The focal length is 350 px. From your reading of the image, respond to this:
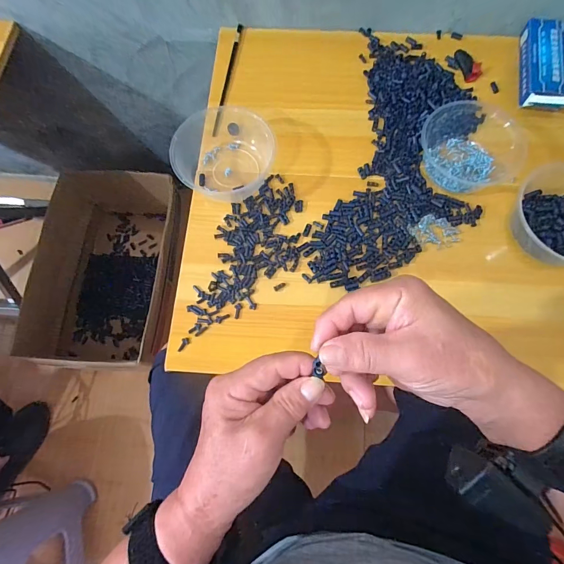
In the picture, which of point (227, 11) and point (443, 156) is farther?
point (227, 11)

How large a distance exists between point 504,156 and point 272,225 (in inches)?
13.09

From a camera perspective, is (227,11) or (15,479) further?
(15,479)

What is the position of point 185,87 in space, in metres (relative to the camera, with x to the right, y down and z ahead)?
(-0.208, -0.419, 0.753)

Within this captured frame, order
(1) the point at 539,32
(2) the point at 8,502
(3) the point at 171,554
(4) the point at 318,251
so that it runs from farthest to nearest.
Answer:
(2) the point at 8,502 > (1) the point at 539,32 > (4) the point at 318,251 > (3) the point at 171,554

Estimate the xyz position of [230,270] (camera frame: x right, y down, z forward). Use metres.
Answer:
(-0.072, -0.017, 0.485)

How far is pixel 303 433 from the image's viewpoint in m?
0.893

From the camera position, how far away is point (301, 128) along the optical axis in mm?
554

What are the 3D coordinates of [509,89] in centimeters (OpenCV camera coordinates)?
(36.0, -30.5, 55.3)

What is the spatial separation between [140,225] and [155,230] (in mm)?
46

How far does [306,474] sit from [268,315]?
58.4 cm

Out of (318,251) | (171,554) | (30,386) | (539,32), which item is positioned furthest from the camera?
(30,386)

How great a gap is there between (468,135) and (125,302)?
0.917 metres

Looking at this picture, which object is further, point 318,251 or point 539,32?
point 539,32

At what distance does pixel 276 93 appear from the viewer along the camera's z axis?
1.908ft

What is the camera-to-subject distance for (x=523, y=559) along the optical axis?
0.361 meters

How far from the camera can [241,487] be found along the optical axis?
0.736 feet

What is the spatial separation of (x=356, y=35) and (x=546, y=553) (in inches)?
29.93

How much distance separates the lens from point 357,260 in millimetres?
479

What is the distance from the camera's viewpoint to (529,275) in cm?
48.2

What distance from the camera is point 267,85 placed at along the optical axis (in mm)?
584

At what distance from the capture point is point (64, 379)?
94.7 cm

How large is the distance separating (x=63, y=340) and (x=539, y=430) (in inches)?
40.47
